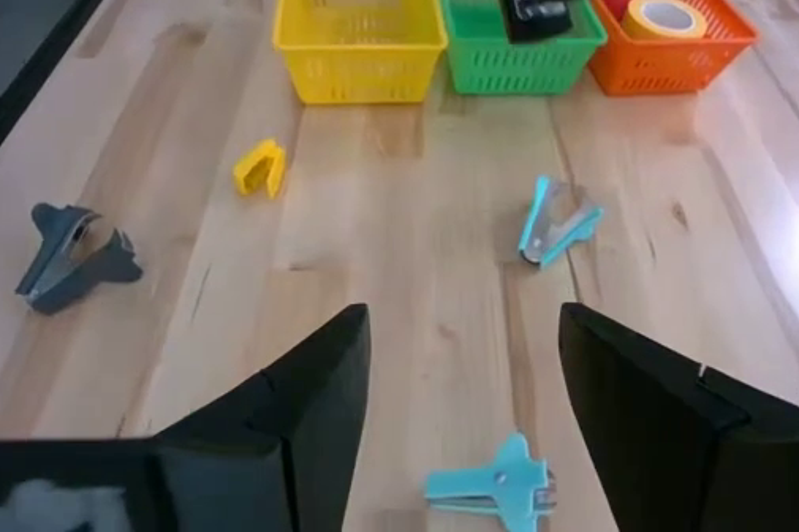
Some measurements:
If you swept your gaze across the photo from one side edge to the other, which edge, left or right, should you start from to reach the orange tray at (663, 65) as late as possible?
left

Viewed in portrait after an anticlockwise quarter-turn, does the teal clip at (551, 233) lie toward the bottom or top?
top

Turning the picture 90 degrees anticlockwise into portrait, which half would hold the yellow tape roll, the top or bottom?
top

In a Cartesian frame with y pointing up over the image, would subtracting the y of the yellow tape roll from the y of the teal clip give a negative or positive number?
negative

